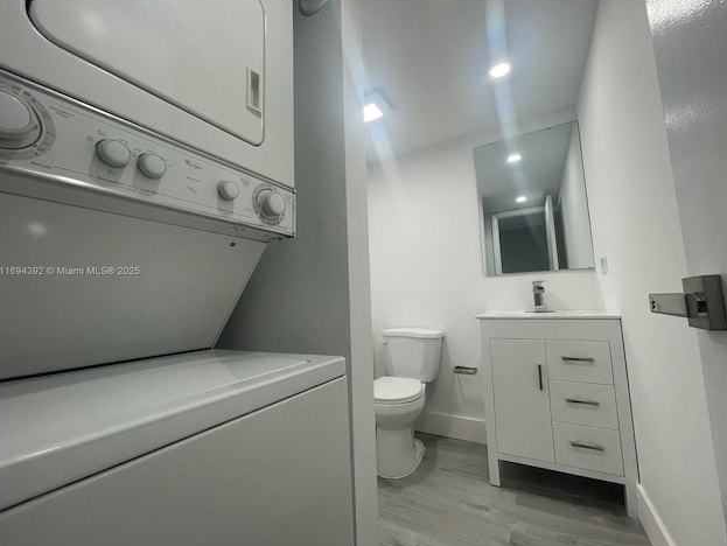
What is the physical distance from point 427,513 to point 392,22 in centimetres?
229

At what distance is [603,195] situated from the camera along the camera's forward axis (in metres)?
1.54

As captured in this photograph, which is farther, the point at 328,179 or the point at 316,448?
the point at 328,179

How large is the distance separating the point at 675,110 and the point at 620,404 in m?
1.42

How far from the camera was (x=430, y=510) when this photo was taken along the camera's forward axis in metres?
1.42

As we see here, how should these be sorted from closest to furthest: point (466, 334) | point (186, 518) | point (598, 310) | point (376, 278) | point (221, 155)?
point (186, 518) → point (221, 155) → point (598, 310) → point (466, 334) → point (376, 278)

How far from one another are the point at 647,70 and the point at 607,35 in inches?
19.5

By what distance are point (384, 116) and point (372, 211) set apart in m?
0.81

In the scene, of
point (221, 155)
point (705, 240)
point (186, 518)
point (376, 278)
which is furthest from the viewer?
point (376, 278)

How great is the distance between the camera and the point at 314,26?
1016mm

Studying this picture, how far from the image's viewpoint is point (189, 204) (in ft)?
1.84

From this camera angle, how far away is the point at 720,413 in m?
0.45

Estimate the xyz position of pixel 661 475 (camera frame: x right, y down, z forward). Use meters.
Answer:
(1.08, 0.73, 1.09)

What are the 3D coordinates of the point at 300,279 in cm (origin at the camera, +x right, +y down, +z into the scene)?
(-20, 2, 93)

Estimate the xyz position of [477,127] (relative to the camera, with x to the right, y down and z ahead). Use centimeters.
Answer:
(84, -107, 221)

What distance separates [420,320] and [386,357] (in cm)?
41

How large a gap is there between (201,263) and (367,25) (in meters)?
1.40

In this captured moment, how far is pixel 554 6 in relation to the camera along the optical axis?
4.36ft

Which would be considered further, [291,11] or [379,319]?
[379,319]

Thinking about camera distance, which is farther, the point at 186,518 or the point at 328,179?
the point at 328,179

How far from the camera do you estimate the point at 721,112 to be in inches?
15.3

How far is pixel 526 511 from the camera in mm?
1397

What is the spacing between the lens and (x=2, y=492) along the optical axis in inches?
8.7
